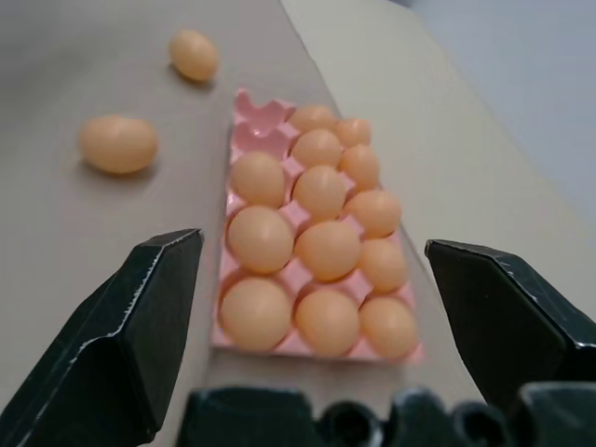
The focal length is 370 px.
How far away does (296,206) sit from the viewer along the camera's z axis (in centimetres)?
26.2

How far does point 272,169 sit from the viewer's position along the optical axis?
0.26 m

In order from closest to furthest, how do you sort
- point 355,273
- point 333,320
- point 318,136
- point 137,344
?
1. point 137,344
2. point 333,320
3. point 355,273
4. point 318,136

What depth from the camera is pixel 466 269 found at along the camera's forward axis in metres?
0.08

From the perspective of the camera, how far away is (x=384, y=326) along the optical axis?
22.4 centimetres

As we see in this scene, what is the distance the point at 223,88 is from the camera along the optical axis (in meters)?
0.37

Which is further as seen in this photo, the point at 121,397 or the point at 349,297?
the point at 349,297

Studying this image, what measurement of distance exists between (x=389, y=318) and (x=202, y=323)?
114 millimetres

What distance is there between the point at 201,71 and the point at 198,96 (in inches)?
0.89

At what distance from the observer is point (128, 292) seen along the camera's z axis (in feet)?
0.21

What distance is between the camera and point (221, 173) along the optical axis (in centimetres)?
30.0

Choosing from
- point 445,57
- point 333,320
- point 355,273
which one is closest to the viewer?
point 333,320

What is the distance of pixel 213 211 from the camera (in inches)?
10.80

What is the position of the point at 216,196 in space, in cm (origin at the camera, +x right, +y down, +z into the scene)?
(-5.9, -2.0, 28.4)

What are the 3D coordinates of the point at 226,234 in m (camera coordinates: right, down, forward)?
(-0.042, 0.007, 0.231)

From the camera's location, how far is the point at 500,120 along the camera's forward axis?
61.6 centimetres

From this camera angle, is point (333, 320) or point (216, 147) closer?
point (333, 320)

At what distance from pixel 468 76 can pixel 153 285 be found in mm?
739

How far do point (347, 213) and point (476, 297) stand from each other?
20.7 cm

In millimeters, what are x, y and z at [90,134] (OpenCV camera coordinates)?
(-128, -56, 231)

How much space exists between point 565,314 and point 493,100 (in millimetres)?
674

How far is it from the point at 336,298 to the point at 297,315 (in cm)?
2.5

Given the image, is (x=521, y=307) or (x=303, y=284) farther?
(x=303, y=284)
